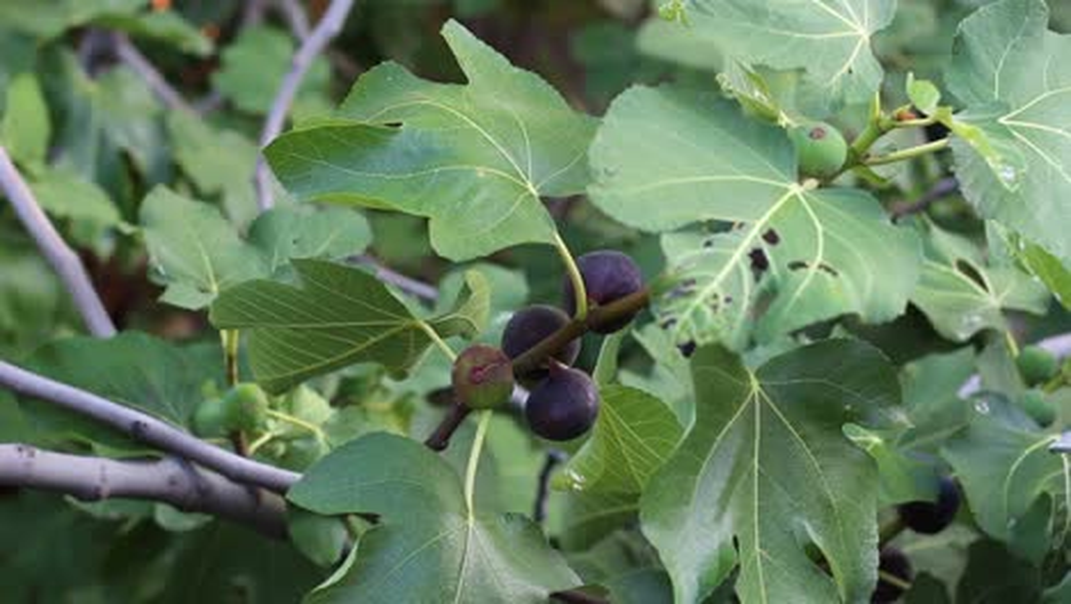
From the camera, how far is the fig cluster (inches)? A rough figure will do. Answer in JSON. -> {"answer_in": 47}
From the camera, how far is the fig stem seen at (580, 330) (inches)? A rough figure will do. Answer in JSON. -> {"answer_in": 46}
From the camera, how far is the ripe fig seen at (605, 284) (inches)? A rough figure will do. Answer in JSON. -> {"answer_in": 46}
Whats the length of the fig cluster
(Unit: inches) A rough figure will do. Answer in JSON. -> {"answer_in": 4}
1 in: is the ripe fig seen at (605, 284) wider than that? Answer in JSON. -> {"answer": true}
